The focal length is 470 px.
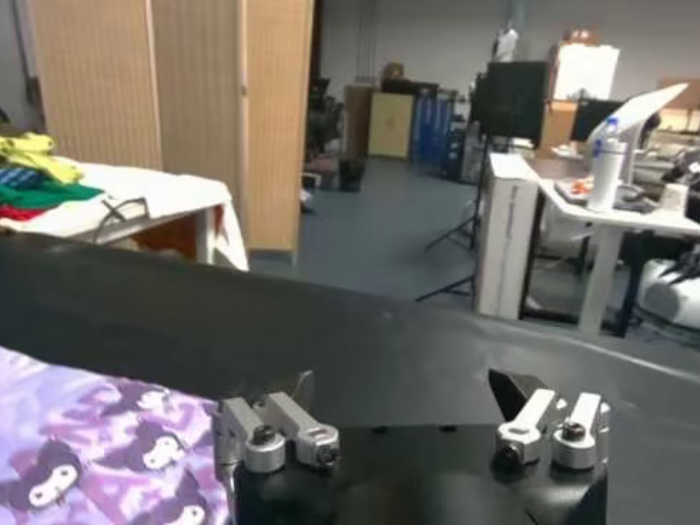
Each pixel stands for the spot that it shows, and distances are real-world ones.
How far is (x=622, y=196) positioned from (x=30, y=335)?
141.3 centimetres

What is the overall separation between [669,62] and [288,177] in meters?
6.088

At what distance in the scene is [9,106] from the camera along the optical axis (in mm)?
3686

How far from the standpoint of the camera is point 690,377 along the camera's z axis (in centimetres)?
49.1

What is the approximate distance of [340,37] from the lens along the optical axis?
732.8 centimetres

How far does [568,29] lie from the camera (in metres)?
6.357

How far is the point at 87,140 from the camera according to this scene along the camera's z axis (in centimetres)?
236.7

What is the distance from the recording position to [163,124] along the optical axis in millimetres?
2411

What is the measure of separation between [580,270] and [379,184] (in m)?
2.939

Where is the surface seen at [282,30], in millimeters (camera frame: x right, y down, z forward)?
(-334, -1168, 2396)

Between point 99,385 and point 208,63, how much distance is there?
213.2 centimetres

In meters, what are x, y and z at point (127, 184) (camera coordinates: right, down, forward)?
(-0.555, -0.194, 1.209)

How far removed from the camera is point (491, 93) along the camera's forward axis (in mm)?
2045

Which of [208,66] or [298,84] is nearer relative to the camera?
[208,66]

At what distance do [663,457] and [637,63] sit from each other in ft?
24.318

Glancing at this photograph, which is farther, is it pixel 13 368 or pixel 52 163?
pixel 52 163

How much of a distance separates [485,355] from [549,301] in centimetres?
235.6

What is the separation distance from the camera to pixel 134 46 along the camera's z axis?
225.9 centimetres

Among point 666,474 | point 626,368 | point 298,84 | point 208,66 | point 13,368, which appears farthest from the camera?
point 298,84

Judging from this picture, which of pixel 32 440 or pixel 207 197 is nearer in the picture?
pixel 32 440

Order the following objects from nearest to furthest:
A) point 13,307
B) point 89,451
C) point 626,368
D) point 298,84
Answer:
point 89,451, point 626,368, point 13,307, point 298,84

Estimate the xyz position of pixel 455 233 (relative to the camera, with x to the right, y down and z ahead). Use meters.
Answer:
(0.874, -0.241, 3.827)

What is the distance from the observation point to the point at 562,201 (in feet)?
4.344
